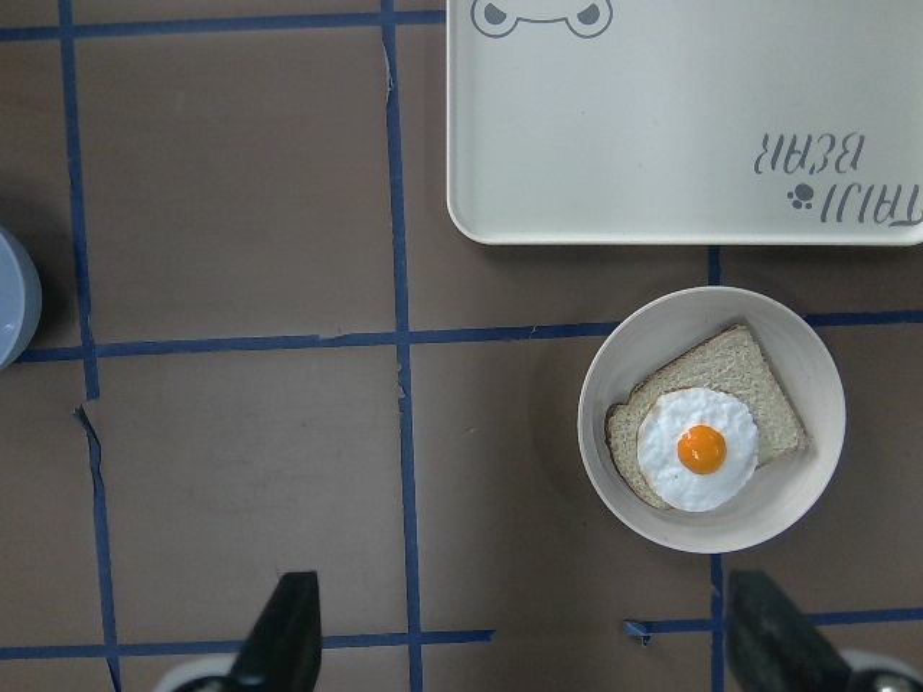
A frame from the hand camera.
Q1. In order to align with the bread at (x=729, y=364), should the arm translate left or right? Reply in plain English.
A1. To bring the tool in line with the bread at (x=729, y=364), nudge it right.

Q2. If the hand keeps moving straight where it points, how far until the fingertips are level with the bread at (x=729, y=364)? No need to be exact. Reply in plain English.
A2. Depth-wise, along the approach, the bread at (x=729, y=364) lies in front of the fingers by 34 centimeters.

